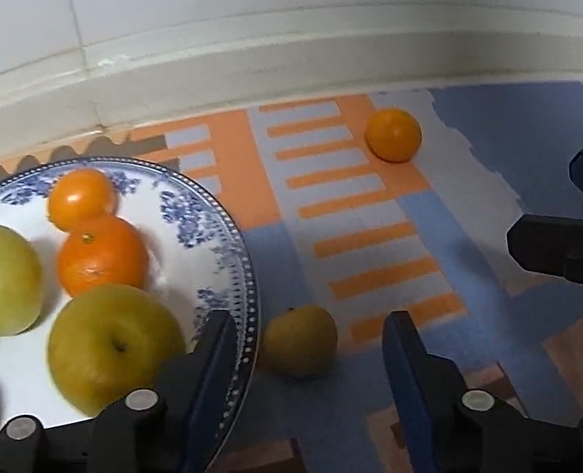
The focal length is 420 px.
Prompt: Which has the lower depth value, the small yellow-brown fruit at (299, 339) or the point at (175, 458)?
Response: The point at (175, 458)

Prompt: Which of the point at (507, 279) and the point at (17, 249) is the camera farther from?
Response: The point at (507, 279)

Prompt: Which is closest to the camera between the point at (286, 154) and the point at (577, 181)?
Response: The point at (577, 181)

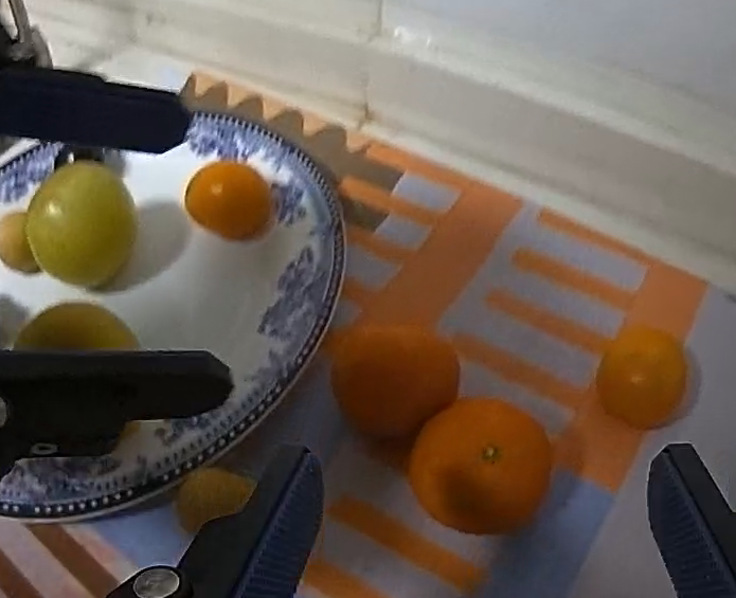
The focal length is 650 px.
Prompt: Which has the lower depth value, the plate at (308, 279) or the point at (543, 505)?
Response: The point at (543, 505)

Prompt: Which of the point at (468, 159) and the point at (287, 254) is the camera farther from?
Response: The point at (468, 159)

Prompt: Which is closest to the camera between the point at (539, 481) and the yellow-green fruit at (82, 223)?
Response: The point at (539, 481)

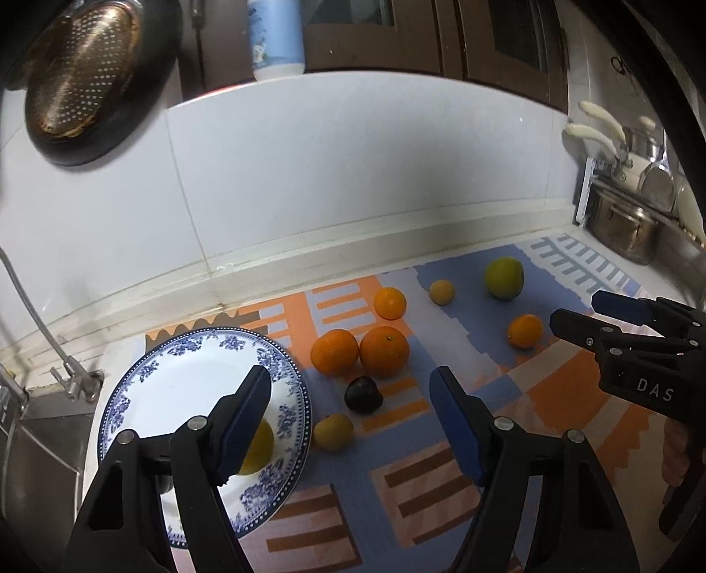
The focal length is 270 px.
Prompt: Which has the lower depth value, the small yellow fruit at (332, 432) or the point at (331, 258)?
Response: The small yellow fruit at (332, 432)

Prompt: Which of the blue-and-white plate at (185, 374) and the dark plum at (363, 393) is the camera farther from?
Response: The blue-and-white plate

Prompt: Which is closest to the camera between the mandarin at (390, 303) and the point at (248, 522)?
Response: The point at (248, 522)

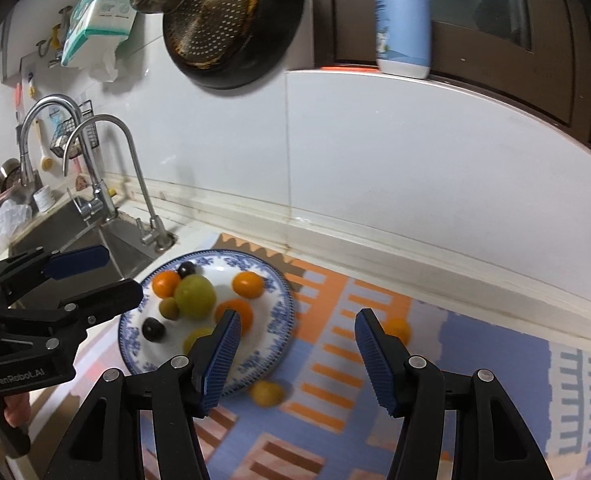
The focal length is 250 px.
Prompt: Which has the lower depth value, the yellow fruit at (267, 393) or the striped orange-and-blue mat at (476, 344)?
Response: The yellow fruit

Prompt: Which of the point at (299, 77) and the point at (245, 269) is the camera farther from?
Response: The point at (245, 269)

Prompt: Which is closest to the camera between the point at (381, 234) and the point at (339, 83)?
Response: The point at (339, 83)

